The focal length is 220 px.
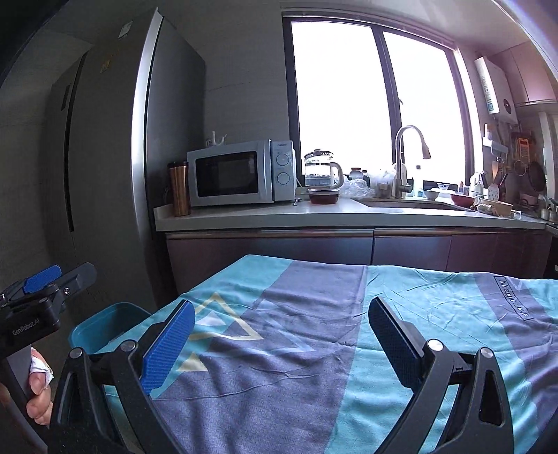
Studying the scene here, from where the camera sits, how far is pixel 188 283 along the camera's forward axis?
2.459ft

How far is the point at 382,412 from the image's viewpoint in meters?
0.133

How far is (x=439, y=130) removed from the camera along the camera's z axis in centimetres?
107.8

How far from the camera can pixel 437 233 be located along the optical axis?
610 mm

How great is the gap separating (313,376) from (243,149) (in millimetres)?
777

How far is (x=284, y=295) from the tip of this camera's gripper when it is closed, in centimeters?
23.0

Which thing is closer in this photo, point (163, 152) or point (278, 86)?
point (163, 152)

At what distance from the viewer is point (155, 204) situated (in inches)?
27.31

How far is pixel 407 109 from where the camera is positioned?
1.069 metres

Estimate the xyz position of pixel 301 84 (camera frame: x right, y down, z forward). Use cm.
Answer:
(13.7, -101.2, 109.8)

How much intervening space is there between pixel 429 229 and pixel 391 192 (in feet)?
1.640

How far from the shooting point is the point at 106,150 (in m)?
0.526

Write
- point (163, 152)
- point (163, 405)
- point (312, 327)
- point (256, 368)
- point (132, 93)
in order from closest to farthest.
point (163, 405)
point (256, 368)
point (312, 327)
point (132, 93)
point (163, 152)

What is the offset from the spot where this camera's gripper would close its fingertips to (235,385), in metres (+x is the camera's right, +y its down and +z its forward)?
(-0.048, 0.111, 0.053)

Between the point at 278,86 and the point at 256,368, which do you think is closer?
the point at 256,368

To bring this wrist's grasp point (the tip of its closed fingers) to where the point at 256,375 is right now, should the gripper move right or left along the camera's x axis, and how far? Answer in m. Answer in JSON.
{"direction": "left", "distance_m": 0.026}

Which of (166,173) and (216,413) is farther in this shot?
(166,173)

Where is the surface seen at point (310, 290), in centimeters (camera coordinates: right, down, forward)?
(5.3, 8.4, 36.7)

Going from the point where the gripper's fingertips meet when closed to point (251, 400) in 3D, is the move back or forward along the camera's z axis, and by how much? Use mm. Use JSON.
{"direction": "forward", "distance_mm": 34}

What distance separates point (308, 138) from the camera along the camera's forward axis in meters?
1.206

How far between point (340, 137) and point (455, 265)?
0.979 m

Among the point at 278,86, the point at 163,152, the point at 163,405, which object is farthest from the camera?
the point at 278,86

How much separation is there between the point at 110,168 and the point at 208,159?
40.8 cm

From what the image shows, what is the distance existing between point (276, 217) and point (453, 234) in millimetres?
656

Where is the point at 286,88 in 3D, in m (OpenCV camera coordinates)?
(0.032, -0.888, 1.005)

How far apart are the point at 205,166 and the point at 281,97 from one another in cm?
63.7

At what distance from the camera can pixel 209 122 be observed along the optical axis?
1.079m
